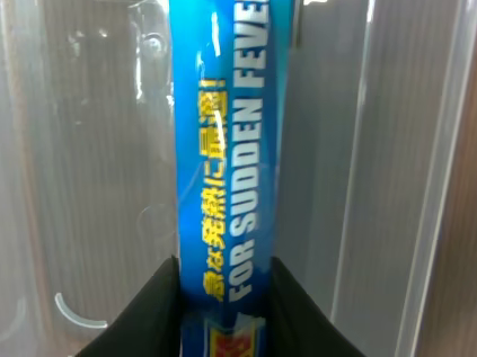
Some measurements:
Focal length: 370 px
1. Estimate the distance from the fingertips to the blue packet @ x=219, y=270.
2.6 centimeters.
